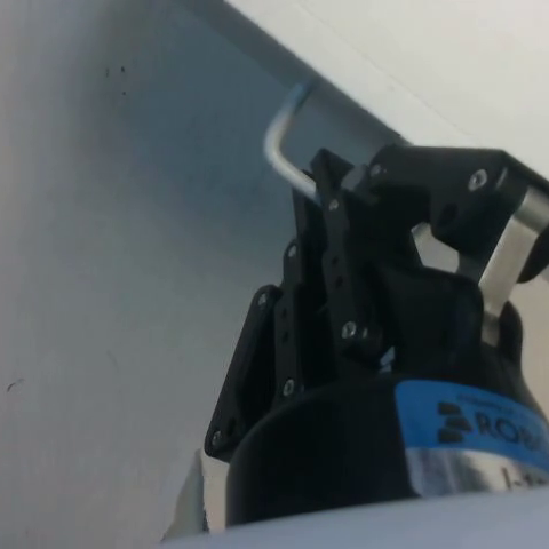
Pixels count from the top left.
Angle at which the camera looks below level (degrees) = 80 degrees
